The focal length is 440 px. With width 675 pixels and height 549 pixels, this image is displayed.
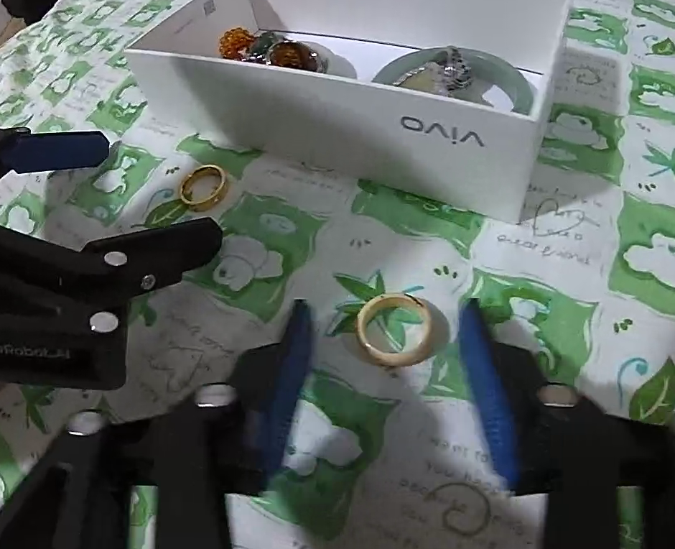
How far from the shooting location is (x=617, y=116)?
0.15 metres

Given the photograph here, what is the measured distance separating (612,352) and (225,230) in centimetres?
13.8

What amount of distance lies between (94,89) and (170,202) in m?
0.14

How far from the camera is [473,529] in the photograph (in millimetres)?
95

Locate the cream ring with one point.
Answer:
[393, 320]

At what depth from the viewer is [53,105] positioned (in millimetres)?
246

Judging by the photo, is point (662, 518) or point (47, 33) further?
point (47, 33)

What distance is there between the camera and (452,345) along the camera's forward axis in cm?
12.3

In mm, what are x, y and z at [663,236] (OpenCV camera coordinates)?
(112, -9, 121)

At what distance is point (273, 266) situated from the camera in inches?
5.87

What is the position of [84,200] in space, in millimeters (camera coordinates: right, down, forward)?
(-125, -31, 188)

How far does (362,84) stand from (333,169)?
0.154 feet

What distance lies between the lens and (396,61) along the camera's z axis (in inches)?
7.20

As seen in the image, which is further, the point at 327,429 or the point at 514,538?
the point at 327,429

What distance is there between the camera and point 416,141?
0.427ft

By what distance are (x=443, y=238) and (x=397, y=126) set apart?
1.56 inches

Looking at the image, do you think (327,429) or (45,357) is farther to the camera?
(327,429)

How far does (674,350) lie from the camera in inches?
4.06
